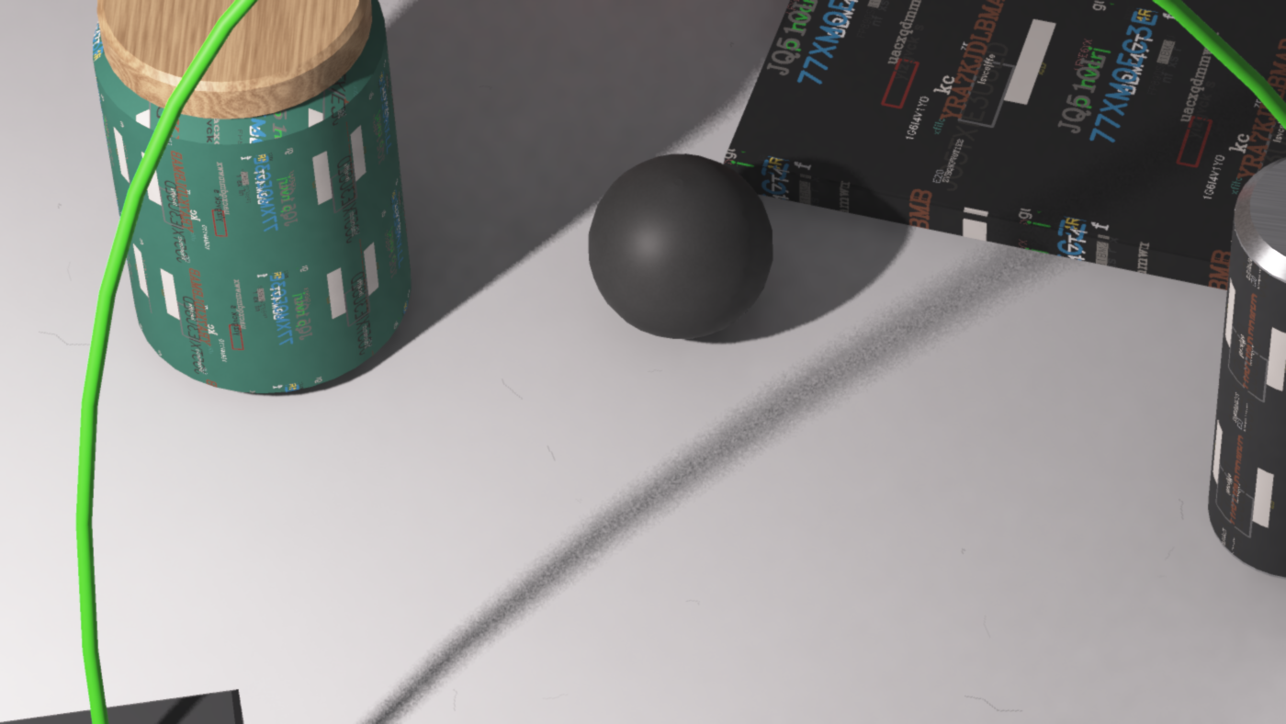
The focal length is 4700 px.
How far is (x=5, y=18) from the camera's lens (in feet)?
5.09

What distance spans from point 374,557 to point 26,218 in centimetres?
18.3

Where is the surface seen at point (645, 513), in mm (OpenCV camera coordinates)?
(1, 45, 1404)

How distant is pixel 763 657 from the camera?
1.37 metres

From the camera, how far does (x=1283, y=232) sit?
4.226 feet

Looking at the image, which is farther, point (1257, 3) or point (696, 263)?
point (1257, 3)

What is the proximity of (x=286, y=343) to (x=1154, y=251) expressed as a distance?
27.0 centimetres

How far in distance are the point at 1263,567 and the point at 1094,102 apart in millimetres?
190

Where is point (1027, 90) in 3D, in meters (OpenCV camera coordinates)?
(0.123, -0.087, 1.498)

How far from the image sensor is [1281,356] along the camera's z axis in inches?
51.36

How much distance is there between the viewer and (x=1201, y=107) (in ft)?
4.89

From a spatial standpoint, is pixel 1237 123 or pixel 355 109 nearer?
pixel 355 109

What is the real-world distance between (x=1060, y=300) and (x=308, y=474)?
239mm

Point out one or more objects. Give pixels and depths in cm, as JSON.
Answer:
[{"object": "ball", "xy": [681, 246], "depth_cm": 140.8}]

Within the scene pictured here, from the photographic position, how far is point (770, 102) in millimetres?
1498

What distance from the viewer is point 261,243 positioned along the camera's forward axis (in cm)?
138.2

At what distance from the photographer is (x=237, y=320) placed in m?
1.41
